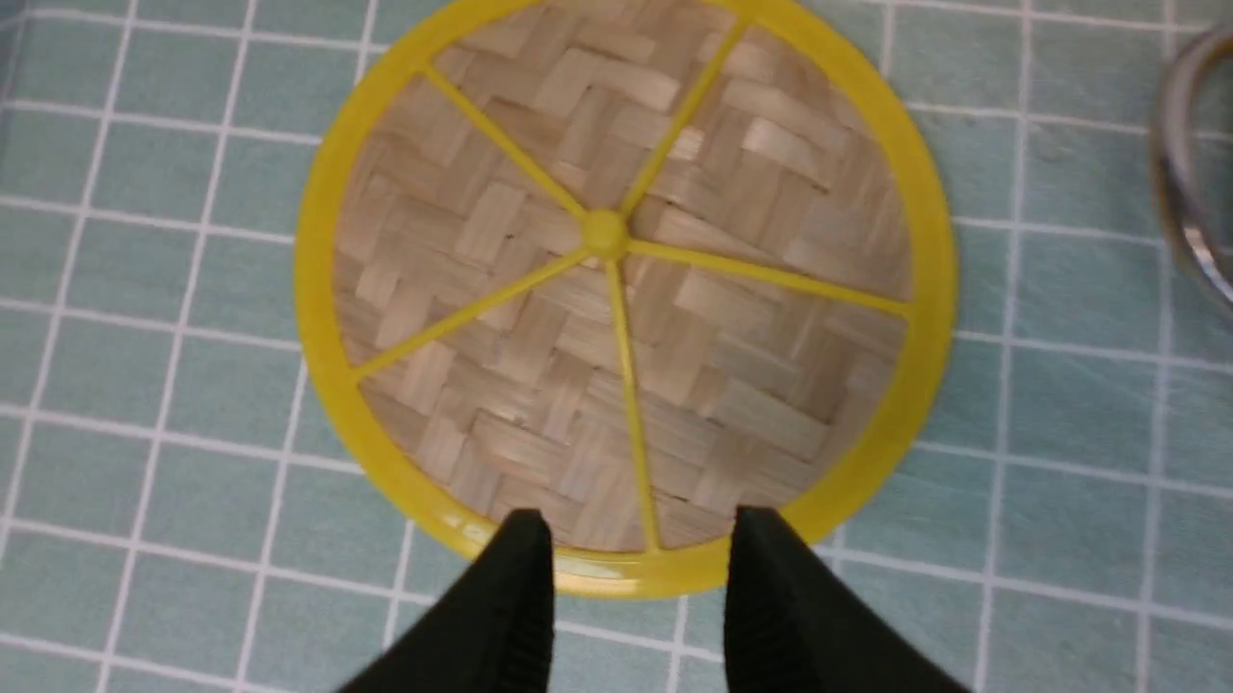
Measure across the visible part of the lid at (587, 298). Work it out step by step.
Actual size ≈ 21.1 cm
Edges: (295, 298), (956, 298)
Apparent size = 956 − 295 = 661 px
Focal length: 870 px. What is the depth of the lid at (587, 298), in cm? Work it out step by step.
Depth = focal length × actual size / apparent size = 870 × 21.1 / 661 = 27.8 cm
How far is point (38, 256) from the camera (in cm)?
31.4
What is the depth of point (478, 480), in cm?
26.8
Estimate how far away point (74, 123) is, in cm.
32.2
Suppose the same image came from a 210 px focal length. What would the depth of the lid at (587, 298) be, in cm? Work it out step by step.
Depth = focal length × actual size / apparent size = 210 × 21.1 / 661 = 6.7 cm
